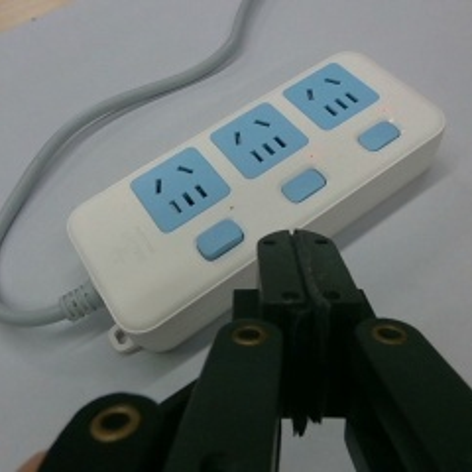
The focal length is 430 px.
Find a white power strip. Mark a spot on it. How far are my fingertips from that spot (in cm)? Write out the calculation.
Where the fingertips would meet: at (294, 264), depth ≈ 11.4 cm
White power strip: at (294, 166), depth ≈ 18.3 cm
Forward = object depth − fingertip depth = 18.3 − 11.4 = 6.9 cm
Right of the fingertips ≈ 0.6 cm
Down from the fingertips ≈ -3.8 cm
Total distance = √(forward² + right² + down²) = √(6.9² + 0.6² + (-3.8)²) = 7.9 cm
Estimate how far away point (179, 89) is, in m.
0.260
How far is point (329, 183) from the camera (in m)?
0.178
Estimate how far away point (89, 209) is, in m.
0.184
